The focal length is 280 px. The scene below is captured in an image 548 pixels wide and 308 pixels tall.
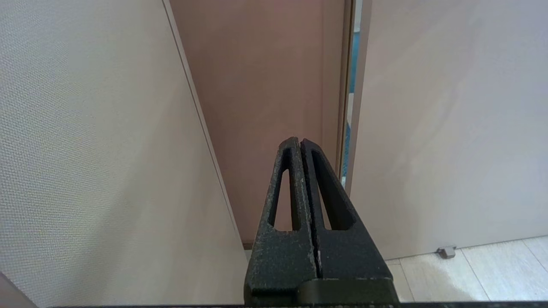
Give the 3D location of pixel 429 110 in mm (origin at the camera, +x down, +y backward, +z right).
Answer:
(-90, -528, 296)

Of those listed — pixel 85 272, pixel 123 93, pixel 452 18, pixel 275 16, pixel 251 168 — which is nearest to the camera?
pixel 85 272

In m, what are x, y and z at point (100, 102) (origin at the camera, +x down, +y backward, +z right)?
(-0.052, -0.265, -0.167)

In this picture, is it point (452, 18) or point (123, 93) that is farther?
point (452, 18)

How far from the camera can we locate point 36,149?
0.635ft

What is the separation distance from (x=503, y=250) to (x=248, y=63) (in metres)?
0.950

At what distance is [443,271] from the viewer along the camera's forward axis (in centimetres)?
83.6

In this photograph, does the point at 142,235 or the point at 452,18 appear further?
the point at 452,18

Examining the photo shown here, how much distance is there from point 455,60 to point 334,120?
0.871 feet

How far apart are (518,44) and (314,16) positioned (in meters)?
0.342

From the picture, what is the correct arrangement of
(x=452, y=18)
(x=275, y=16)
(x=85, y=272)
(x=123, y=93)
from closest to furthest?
(x=85, y=272) < (x=123, y=93) < (x=452, y=18) < (x=275, y=16)

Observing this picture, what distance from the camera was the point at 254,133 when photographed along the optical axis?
26.69 inches

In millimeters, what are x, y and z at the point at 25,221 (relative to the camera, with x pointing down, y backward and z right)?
(43, -182, -165)

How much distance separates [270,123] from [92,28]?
436 millimetres

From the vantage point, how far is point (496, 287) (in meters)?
0.789

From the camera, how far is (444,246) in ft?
2.819

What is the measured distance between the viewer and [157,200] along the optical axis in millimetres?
359

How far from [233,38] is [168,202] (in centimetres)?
33.4

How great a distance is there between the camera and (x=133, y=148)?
314 millimetres

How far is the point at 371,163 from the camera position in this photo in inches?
23.94

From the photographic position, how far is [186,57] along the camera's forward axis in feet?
1.666

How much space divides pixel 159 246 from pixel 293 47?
426mm

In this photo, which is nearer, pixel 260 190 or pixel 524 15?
pixel 524 15
